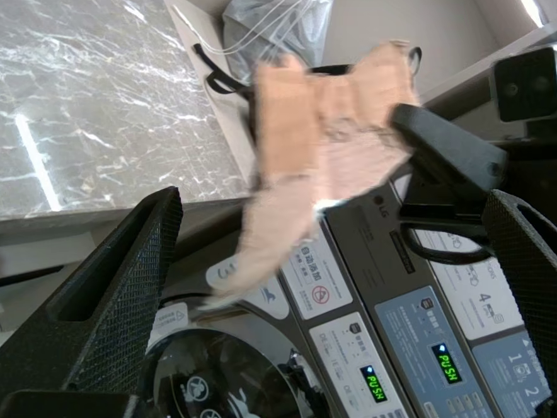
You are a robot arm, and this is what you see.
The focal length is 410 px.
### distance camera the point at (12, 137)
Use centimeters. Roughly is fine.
41 cm.

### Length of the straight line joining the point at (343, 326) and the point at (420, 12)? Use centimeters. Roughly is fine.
77 cm.

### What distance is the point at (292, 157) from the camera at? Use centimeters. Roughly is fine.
15 cm.

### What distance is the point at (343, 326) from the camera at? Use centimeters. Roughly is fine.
70 cm.

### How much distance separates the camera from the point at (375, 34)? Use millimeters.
1032 mm.

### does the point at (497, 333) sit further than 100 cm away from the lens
Nope.

